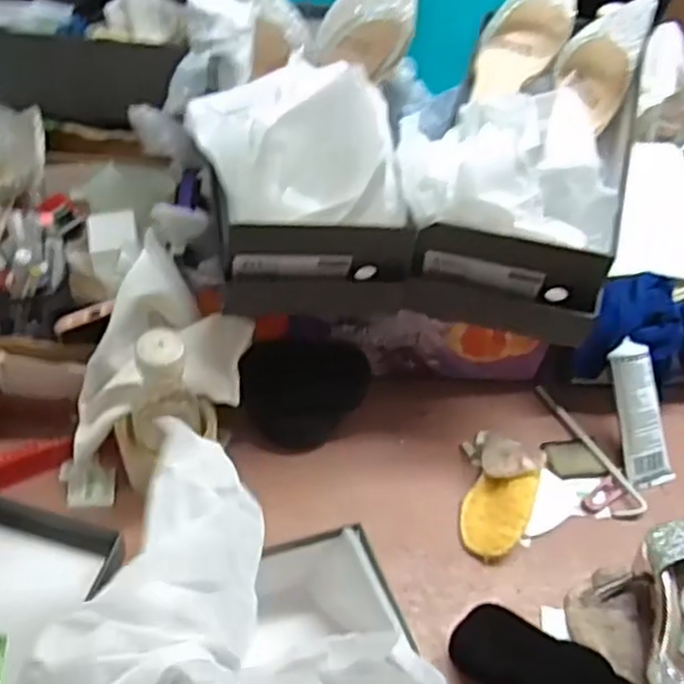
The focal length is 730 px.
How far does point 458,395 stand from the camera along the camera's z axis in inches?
31.79

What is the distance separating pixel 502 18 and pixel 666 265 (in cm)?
33.0

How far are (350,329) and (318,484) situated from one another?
0.16 metres

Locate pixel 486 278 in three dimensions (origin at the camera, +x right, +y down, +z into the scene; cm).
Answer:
(12.1, -5.0, 64.4)

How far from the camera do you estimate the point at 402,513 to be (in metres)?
0.69

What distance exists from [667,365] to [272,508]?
1.353 feet

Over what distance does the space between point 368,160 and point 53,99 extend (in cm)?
74.6

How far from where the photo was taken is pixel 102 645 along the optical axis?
1.269 ft

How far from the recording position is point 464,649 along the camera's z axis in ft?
1.94

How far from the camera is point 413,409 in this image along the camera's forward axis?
31.08 inches

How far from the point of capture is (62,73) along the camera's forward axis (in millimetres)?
1074

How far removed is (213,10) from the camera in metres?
0.66

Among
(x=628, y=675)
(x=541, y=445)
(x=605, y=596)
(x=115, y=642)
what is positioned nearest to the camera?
(x=115, y=642)

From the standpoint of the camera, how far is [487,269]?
638 mm

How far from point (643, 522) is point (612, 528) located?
0.101ft

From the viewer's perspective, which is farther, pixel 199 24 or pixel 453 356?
pixel 453 356

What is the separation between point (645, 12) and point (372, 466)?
478 mm

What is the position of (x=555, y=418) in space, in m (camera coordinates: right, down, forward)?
(0.224, 0.086, 0.786)

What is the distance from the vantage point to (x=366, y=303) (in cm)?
68.9

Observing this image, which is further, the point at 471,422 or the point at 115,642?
the point at 471,422

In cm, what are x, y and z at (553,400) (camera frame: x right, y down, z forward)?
(22.6, 6.7, 80.0)

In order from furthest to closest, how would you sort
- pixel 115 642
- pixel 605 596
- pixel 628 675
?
1. pixel 605 596
2. pixel 628 675
3. pixel 115 642

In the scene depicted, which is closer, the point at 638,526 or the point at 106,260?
the point at 638,526
